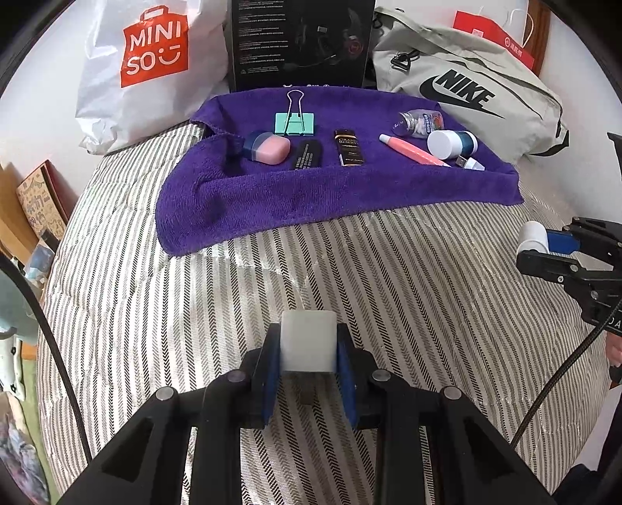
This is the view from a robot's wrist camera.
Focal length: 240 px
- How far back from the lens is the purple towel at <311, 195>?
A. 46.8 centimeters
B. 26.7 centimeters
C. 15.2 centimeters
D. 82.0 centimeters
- C.
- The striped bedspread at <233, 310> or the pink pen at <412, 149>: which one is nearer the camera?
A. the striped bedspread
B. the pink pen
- A.
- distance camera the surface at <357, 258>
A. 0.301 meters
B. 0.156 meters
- B.
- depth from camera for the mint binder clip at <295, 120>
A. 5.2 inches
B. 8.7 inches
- B.
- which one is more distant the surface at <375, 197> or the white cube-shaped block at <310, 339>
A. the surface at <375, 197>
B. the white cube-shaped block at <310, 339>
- A.
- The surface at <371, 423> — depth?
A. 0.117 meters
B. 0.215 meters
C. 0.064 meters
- C.
